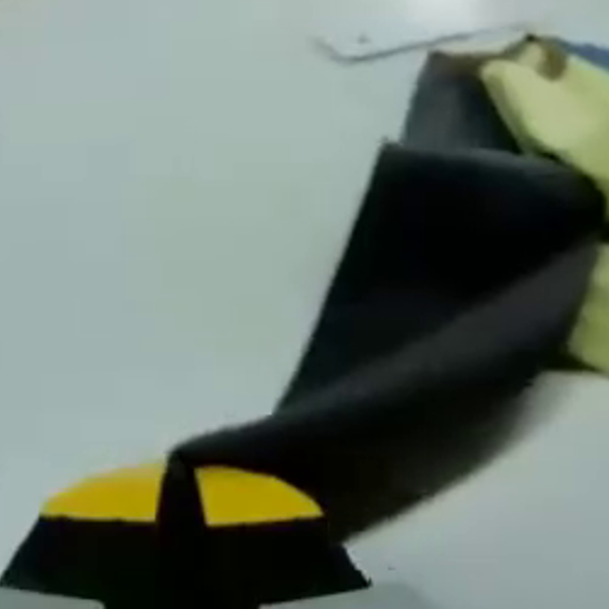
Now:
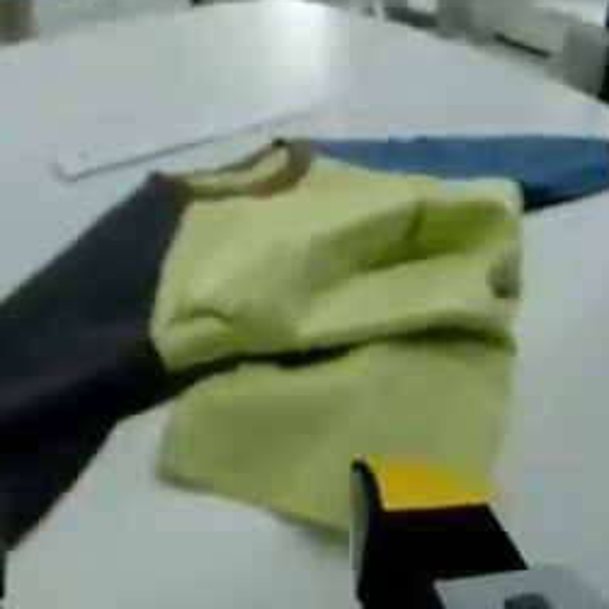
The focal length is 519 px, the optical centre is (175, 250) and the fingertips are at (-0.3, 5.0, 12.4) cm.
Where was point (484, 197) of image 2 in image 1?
out of view
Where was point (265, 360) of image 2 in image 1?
[607, 240]
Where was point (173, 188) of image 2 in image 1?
[467, 71]
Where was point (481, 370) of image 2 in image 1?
out of view
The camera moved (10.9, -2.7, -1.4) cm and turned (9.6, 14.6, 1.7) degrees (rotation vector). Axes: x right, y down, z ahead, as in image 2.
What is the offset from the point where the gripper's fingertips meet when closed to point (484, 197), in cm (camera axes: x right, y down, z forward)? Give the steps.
Match in image 1: out of view, so can't triangulate
Depth ≈ 26.6 cm
Right of the camera ≈ 18.2 cm
Down from the camera ≈ -3.1 cm
Offset = (right, down, depth) - fingertips = (18.2, -3.1, 26.6) - (-0.3, 5.0, 12.4) = (18.5, -8.1, 14.2) cm
Is that point where the fingertips would close? no
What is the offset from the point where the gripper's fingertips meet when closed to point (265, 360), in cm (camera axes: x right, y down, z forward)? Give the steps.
Match in image 1: (607, 240)
Lens distortion: too large to triangulate
Depth ≈ 23.7 cm
Right of the camera = (x - centre x) · depth / focal length = (265 - 175) · 23.7 / 519 = 4.1 cm
Down from the camera = (y - centre y) · depth / focal length = (360 - 250) · 23.7 / 519 = 5.0 cm
Offset = (right, down, depth) - fingertips = (4.1, 5.0, 23.7) - (-0.3, 5.0, 12.4) = (4.4, 0.0, 11.3) cm
Is that point where the fingertips would close? no
